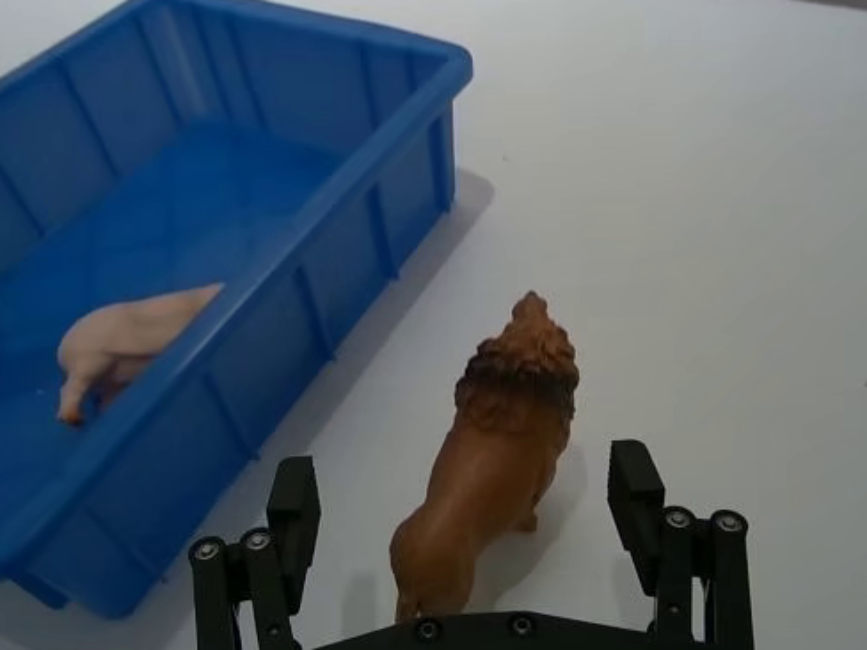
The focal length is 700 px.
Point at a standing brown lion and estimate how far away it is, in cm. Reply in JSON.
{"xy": [501, 416], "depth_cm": 18.4}
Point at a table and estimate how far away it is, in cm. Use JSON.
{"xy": [802, 219], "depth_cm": 30.8}
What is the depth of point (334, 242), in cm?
23.9
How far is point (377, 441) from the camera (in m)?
0.247
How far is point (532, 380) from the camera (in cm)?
18.5
